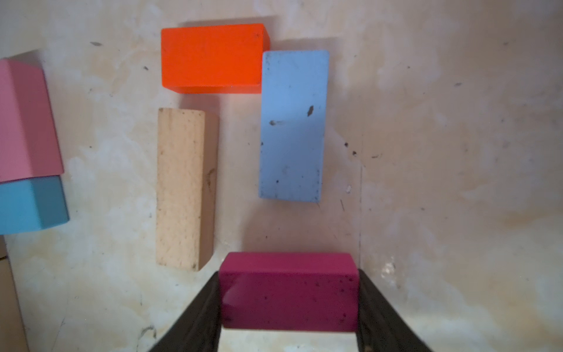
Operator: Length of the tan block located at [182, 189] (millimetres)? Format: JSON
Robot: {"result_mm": 75}
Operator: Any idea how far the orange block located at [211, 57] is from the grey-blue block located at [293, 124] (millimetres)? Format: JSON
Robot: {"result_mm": 48}
